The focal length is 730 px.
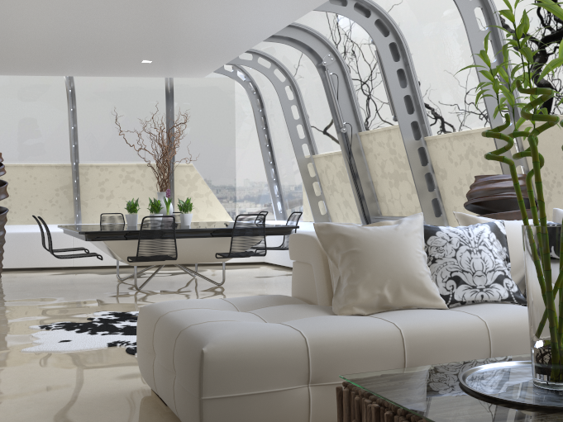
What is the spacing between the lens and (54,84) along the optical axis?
11.7 meters

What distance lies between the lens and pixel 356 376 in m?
2.54

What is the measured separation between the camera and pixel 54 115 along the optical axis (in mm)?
11915

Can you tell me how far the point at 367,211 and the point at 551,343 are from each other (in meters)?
7.25

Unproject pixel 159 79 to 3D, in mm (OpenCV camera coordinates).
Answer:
(-1966, -2116, 11808)

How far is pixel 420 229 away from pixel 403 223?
0.10 metres

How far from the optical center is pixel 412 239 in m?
3.77

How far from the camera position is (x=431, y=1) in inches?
279

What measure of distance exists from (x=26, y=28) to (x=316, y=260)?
5159 mm

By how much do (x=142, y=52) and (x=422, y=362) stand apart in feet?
22.1

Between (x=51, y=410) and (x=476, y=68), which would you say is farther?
(x=476, y=68)

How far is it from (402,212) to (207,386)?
20.9 ft

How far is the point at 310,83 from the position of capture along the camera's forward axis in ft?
33.9

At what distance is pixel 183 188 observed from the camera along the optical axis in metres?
12.5

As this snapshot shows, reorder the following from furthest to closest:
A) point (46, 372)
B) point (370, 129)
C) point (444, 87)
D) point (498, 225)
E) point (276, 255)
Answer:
1. point (276, 255)
2. point (370, 129)
3. point (444, 87)
4. point (46, 372)
5. point (498, 225)

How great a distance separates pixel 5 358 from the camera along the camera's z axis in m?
5.03

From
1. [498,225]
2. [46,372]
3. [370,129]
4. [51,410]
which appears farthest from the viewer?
[370,129]

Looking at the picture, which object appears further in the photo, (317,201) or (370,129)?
(317,201)

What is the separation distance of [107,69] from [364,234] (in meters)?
7.28

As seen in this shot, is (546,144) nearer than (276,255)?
Yes

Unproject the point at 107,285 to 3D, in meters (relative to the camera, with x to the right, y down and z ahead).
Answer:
(-2.24, 0.96, 9.55)

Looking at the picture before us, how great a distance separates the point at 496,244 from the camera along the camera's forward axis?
3930mm

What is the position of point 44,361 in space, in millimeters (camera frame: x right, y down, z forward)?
(-1567, 993, 4928)
